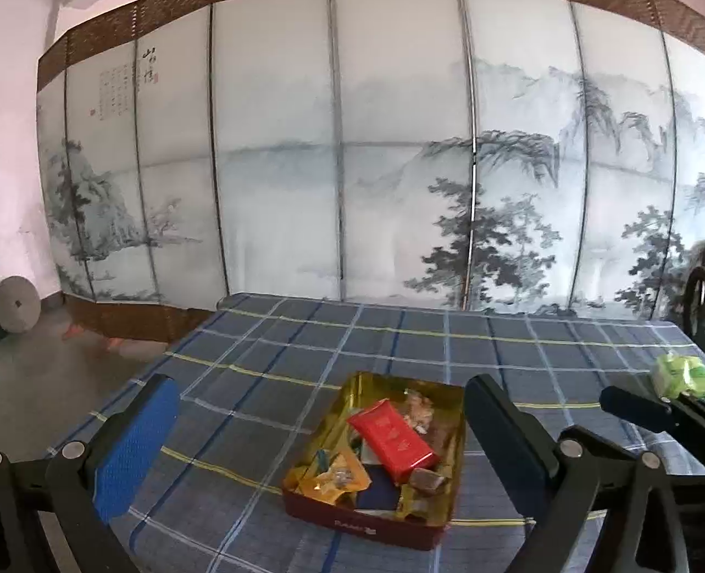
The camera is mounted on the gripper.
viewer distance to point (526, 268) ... 1192 mm.
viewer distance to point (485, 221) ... 1141 mm.
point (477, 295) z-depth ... 1241 mm.
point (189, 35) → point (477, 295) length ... 1615 mm.
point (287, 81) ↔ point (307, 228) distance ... 588 mm.
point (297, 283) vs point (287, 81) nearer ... Point (287, 81).
